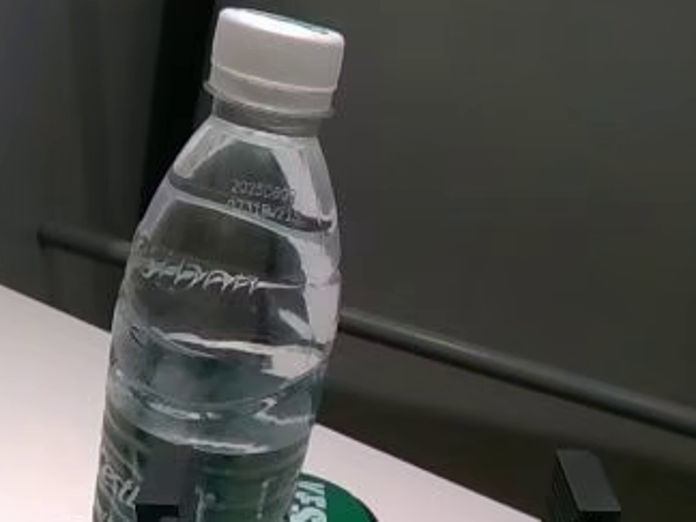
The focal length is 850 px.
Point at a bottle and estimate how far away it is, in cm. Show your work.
Location: (222, 327)
Edge pixels: (114, 312), (326, 362)
Apparent size = sqrt((326 - 114)^2 + (362 - 312)^2) = 218 px
Real size: about 5.9 cm
Depth = focal length * real size / apparent size = 850 * 5.9 / 218 = 23.0 cm
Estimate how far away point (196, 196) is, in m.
0.213
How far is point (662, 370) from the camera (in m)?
0.869
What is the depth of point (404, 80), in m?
0.828
